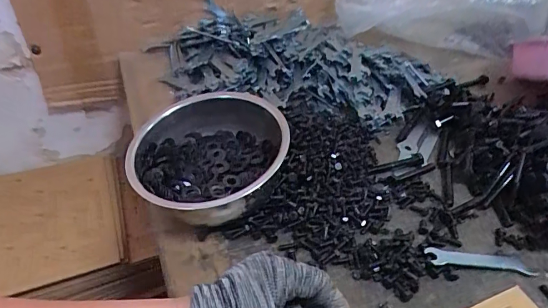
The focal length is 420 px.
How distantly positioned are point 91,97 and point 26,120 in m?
0.133

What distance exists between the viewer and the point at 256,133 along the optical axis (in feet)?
1.690

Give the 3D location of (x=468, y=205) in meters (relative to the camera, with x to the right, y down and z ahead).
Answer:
(0.226, 0.060, 0.490)

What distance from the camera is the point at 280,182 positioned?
1.556 feet

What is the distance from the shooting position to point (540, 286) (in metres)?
0.408

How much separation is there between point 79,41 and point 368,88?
486 mm

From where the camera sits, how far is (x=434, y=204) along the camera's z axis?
0.496 metres

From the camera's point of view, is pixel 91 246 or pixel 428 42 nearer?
pixel 91 246

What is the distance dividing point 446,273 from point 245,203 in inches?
8.26

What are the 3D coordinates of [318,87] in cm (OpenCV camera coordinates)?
(7.0, -10.6, 66.9)

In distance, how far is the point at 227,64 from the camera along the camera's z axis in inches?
28.03

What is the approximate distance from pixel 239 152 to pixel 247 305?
0.237 metres

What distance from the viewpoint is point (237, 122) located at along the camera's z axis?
0.516m

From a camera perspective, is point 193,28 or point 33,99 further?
point 33,99

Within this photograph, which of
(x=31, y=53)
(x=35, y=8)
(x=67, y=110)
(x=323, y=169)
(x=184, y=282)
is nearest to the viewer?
(x=184, y=282)

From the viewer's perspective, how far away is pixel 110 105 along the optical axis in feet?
2.786

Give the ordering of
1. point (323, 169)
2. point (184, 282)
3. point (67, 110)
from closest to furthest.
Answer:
point (184, 282)
point (323, 169)
point (67, 110)

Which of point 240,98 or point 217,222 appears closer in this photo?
point 217,222

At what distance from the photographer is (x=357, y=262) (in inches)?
16.48

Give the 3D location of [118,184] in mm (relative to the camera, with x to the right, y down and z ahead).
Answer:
(-319, 62, 863)

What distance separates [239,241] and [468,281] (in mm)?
230

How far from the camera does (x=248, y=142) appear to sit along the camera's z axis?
527mm

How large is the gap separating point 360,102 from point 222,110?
24.6cm
